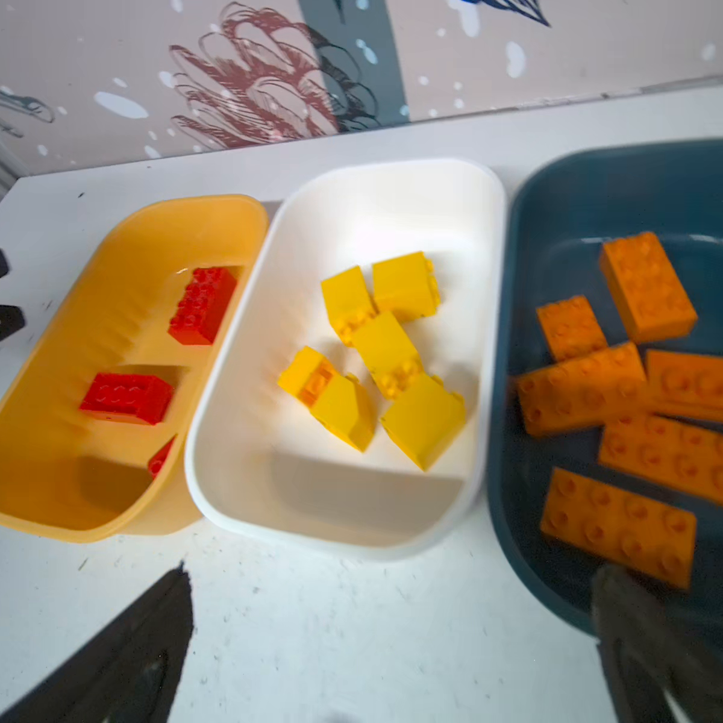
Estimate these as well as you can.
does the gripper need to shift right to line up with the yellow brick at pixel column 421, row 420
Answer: Yes.
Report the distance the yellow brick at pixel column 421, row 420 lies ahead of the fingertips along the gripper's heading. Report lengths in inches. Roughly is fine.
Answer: 5 in more.
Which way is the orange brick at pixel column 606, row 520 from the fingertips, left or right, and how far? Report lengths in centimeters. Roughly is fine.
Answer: Close to 10 cm right.
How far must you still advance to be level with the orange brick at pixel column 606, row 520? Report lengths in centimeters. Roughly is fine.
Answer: Estimated 8 cm.
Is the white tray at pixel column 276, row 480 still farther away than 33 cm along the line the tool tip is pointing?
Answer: No.
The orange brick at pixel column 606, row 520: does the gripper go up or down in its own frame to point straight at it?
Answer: The gripper should go down.
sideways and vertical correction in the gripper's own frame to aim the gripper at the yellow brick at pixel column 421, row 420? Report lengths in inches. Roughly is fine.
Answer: You'd move 1 in right and 2 in down.
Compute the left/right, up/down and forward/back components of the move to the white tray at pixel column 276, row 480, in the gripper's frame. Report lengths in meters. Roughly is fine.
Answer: It's 0.08 m left, 0.10 m down and 0.15 m forward.
